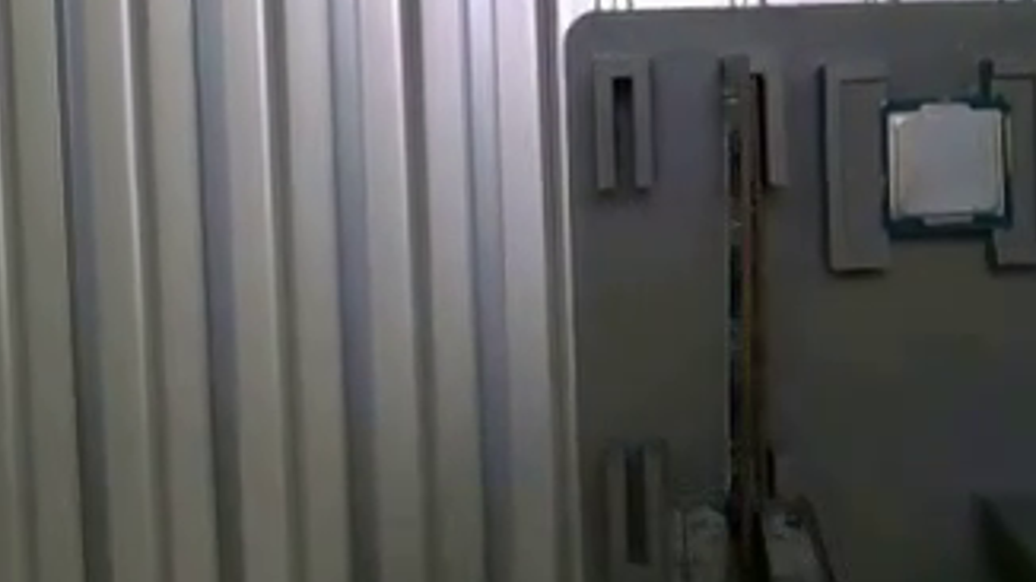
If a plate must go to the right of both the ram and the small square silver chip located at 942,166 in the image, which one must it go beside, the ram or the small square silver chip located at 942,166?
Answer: the small square silver chip
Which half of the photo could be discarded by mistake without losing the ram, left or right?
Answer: left
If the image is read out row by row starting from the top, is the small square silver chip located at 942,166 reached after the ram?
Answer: no
